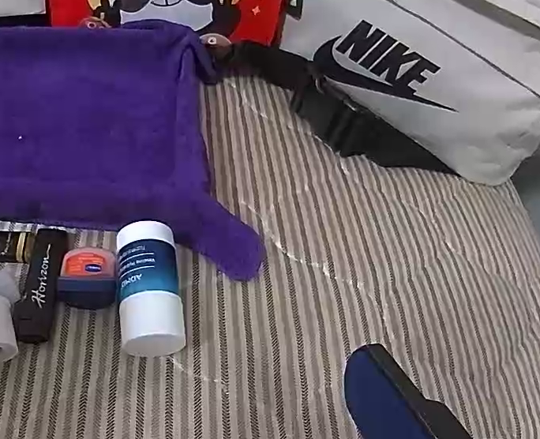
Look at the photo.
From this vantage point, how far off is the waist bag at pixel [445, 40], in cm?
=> 37.0 centimetres
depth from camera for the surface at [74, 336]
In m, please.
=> 0.263 metres
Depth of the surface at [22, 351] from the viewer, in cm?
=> 24.7 centimetres
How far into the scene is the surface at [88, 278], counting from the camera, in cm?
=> 26.7 centimetres
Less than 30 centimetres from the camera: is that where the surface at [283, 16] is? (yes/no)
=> no
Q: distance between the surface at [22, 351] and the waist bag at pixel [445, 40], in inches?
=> 15.3 inches
